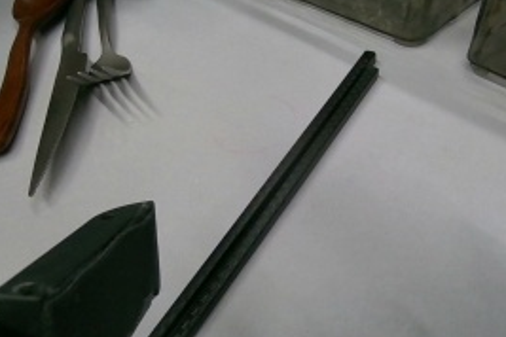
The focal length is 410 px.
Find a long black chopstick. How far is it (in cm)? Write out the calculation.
Position in the image: (285, 180)
Edge pixels: (230, 231), (254, 249)
Span in the image = √((254 − 230)² + (249 − 231)²) = 30 px
Actual span ≈ 1.1 cm
Depth = focal length × actual span ÷ span in the image = 410 × 1.1 ÷ 30 = 15.0 cm
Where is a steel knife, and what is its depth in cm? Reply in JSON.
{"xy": [74, 55], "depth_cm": 22.9}
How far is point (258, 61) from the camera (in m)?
0.221
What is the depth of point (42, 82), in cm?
22.7
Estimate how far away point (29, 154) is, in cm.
19.0
